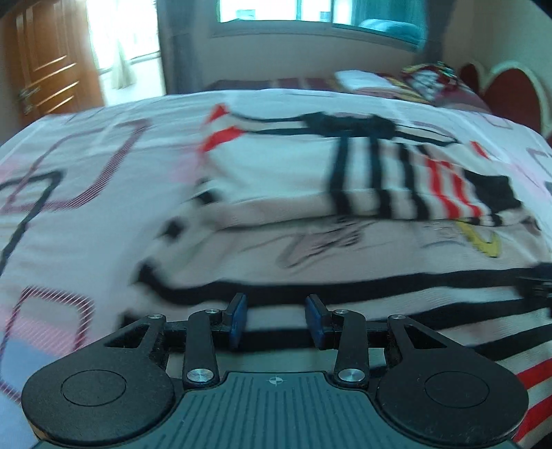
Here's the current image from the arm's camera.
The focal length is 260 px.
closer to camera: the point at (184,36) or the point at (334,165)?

the point at (334,165)

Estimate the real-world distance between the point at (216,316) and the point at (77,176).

about 317 mm

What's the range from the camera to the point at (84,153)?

about 299 mm

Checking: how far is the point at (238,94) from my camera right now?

about 442 mm

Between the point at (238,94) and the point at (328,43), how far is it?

about 1590 mm

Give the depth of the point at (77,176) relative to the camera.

about 260 mm

